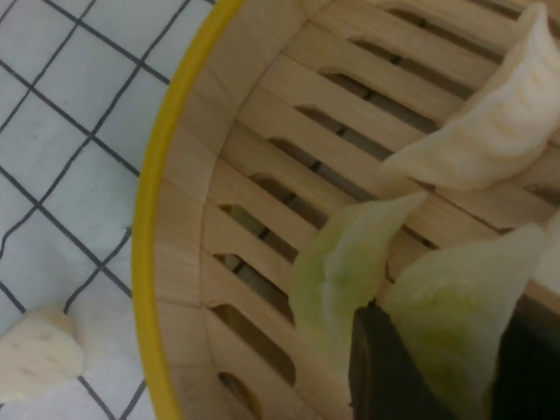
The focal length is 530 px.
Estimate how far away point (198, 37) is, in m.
0.148
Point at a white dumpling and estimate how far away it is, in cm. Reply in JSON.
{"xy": [490, 135], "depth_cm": 13.5}
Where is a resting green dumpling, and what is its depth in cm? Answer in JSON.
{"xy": [338, 274], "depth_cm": 14.1}
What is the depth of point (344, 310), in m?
0.140
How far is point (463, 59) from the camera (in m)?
0.160
